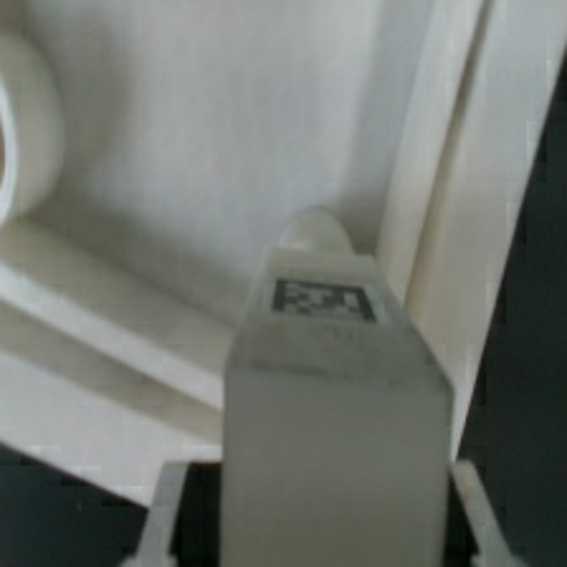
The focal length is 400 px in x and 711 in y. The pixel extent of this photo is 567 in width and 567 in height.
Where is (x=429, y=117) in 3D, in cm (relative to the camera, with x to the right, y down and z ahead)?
(4.0, -2.6, 11.3)

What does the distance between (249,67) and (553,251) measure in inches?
4.53

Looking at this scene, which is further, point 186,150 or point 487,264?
point 186,150

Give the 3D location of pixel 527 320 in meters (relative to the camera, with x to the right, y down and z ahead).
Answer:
(0.090, 0.009, 0.150)

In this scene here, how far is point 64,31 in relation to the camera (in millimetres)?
140

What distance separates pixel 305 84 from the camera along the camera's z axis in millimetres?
138

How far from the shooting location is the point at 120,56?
0.141 meters

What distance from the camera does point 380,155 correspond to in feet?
0.461

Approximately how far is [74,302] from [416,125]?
0.376 feet

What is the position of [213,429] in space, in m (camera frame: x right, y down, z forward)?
(-0.025, 0.029, 0.136)

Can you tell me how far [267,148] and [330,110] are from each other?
0.024 m

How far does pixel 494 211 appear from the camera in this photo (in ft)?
0.382

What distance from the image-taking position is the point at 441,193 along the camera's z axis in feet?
0.384

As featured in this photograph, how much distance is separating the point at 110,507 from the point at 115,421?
53 millimetres

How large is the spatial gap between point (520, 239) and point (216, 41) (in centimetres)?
11.5

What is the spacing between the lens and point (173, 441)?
0.451 feet

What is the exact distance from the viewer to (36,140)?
135mm

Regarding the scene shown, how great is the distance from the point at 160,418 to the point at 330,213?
0.072 metres

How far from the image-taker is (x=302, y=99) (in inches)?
5.48

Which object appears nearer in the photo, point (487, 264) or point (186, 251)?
point (487, 264)
